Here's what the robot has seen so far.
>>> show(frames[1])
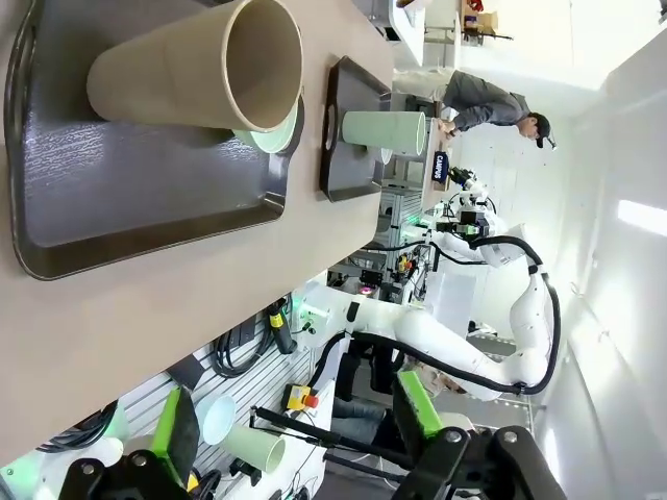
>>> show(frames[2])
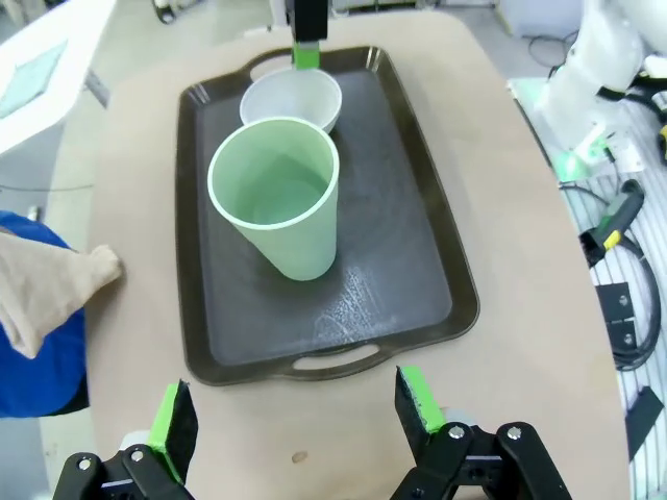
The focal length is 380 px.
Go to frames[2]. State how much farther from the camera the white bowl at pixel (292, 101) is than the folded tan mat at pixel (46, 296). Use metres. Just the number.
0.13
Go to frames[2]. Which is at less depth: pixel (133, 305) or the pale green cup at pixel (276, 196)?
pale green cup at pixel (276, 196)
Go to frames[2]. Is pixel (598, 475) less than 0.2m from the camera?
nope
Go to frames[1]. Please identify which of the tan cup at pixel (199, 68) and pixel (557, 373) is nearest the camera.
tan cup at pixel (199, 68)
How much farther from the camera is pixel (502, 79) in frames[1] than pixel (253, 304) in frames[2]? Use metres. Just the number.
3.59
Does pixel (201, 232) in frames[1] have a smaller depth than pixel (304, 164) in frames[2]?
nope
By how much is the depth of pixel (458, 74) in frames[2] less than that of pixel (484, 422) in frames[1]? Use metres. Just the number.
3.18
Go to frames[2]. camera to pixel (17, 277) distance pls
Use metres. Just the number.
0.28
